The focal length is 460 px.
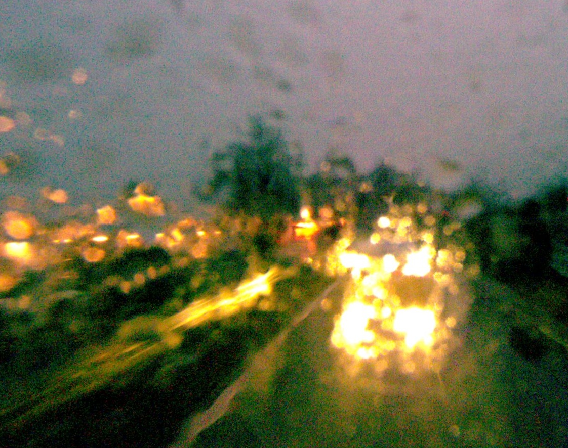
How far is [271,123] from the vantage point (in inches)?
795

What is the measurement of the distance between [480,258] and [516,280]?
6725mm

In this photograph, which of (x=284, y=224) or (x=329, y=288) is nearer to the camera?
(x=329, y=288)

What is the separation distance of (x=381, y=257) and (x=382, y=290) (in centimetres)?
119

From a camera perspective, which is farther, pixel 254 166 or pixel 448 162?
pixel 448 162

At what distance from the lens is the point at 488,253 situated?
18248 millimetres

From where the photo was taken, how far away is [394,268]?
11615 millimetres

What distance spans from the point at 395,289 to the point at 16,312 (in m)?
16.7

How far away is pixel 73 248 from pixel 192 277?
30491mm

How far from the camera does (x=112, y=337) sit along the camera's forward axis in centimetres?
1705

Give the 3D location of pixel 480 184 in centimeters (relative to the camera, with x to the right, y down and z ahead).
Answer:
(836, -168, 1826)

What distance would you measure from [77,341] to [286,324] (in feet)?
37.6

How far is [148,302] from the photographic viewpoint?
2456 cm

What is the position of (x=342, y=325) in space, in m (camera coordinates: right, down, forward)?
(1.06, 1.74, 7.84)

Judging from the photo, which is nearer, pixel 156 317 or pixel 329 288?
pixel 329 288

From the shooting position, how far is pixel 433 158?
194 ft

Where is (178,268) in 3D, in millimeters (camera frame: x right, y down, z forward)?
(-6029, 2788, 30523)

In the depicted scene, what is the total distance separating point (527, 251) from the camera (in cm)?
1036

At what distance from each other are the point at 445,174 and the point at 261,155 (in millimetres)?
45035

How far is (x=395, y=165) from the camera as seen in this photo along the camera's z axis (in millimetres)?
42736

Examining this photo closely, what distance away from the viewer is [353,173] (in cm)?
3089

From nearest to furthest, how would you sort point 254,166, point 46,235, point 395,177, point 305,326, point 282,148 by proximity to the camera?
point 305,326 < point 254,166 < point 282,148 < point 395,177 < point 46,235

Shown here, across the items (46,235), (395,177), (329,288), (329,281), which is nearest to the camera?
(329,288)
